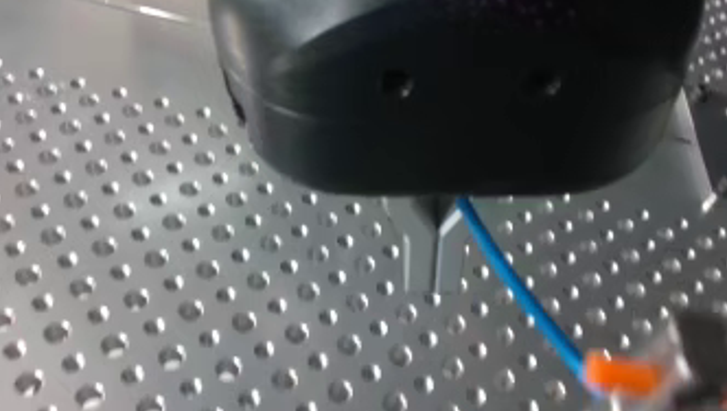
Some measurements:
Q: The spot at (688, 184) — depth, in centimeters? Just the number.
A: 34.7
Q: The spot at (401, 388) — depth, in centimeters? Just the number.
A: 23.8
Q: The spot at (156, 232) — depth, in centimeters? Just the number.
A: 27.0
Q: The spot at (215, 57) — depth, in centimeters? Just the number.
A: 35.5
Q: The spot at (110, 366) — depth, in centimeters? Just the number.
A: 22.7
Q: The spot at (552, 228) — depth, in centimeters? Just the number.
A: 30.8
